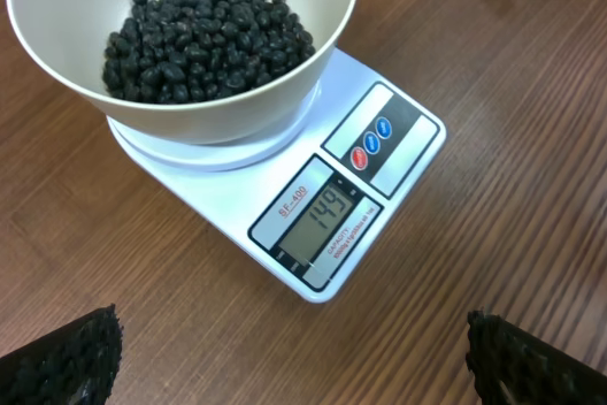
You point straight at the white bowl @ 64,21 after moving 13 centimetres left and 7 centimetres up.
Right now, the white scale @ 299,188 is 14 centimetres from the gripper tips.
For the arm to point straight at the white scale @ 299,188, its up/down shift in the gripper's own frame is 2 centimetres down.
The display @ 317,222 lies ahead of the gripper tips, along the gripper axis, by 13 centimetres.
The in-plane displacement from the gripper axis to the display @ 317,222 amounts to 1 centimetre right and 4 centimetres down.
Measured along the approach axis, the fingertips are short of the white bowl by 15 centimetres.
